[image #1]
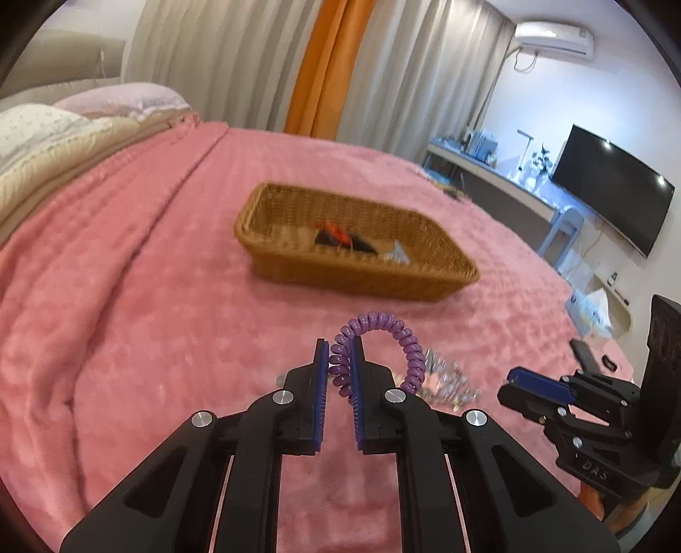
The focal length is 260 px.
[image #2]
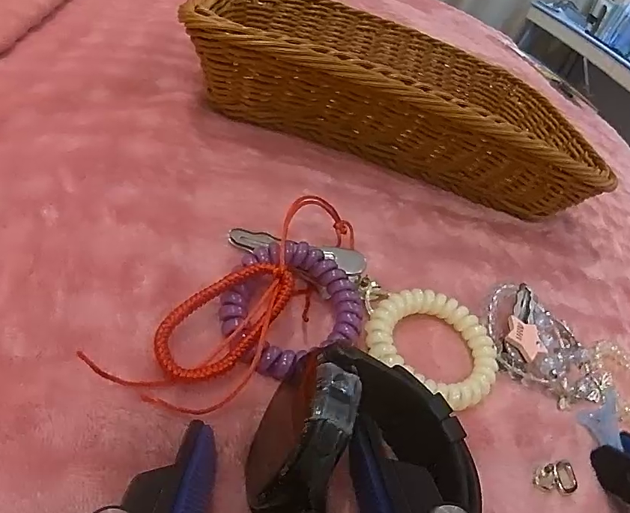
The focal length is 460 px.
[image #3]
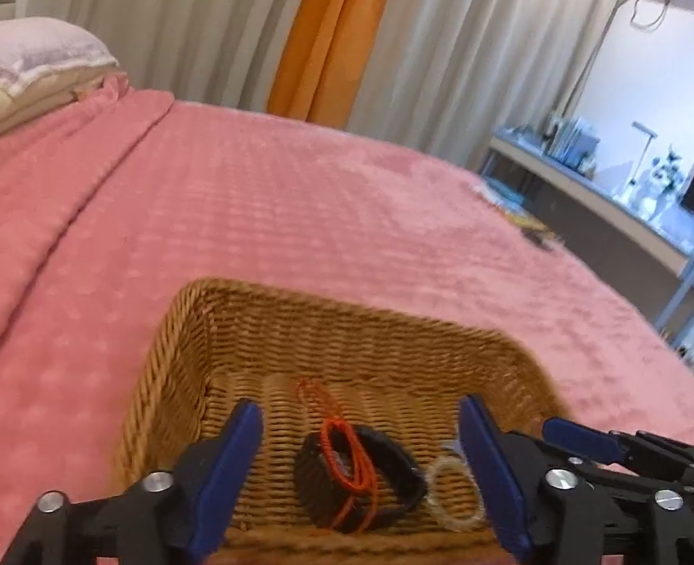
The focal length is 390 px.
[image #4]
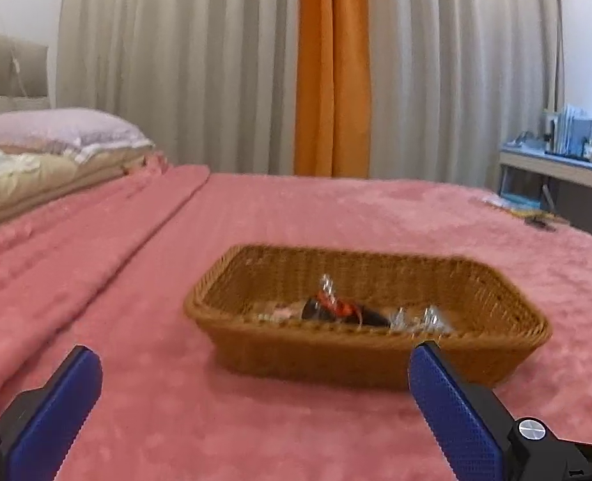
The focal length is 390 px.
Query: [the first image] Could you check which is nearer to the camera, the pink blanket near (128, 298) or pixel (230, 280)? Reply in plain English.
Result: That would be the pink blanket near (128, 298).
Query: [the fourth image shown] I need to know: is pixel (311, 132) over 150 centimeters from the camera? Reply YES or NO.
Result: YES
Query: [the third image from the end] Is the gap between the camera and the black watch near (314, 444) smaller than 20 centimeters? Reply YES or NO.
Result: YES
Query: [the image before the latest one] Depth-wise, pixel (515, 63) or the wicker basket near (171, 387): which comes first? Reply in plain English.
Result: The wicker basket near (171, 387) is the nearer one.
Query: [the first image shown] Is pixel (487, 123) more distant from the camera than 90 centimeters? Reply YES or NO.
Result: YES
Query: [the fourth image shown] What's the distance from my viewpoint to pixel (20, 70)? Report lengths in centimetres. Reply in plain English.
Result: I'd say 118.9 centimeters.
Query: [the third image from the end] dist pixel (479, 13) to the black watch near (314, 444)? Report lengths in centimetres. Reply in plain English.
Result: ~238.3 centimeters
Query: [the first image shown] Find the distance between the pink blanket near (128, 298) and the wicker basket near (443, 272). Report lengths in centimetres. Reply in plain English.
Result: My estimate is 32.8 centimeters.
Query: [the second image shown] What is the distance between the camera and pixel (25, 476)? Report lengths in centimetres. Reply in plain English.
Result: I'd estimate 9.0 centimeters.
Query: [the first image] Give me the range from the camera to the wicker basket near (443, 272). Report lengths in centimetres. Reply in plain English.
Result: I'd say 27.0 centimeters.
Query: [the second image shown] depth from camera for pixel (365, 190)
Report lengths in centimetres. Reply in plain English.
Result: 24.4 centimeters.
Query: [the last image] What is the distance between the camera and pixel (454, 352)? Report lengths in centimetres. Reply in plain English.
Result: Estimated at 25.2 centimeters.
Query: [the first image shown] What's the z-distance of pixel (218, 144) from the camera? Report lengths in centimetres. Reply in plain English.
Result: About 75.7 centimeters.
